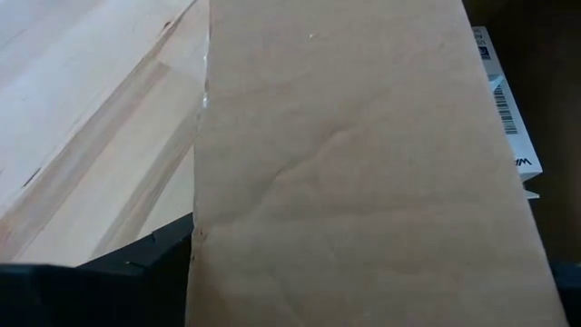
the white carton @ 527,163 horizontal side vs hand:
Right
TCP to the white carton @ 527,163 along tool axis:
3.2 in
